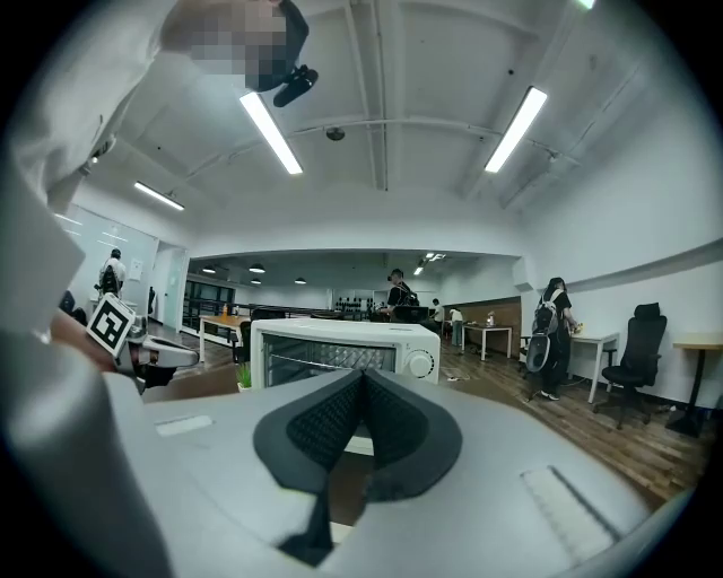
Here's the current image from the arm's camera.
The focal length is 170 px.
How far away from the viewer does the toaster oven at [338, 350] sit? Roughly is fine. -> 0.6 meters
Which has more distance from the camera: point [467, 300] or point [514, 217]? -> point [467, 300]
Work out how far point [447, 303] is from the camera's viewpoint. Roughly is fine. -> 4.6 meters
Is the separation between point [242, 184] and the camera under 7 meters? Return a boolean. -> true
Which of the two, point [329, 178] or point [322, 287], is further from the camera? -> point [322, 287]
Could you estimate how far point [369, 285] is from the camera? Roughly is fine. -> 4.5 meters
Measure the toaster oven at [338, 350] to point [514, 217], straight line. Roughly is fine. -> 3.7 meters
How far is point [467, 300] from point [329, 178]? Roughly is fine. -> 4.4 meters
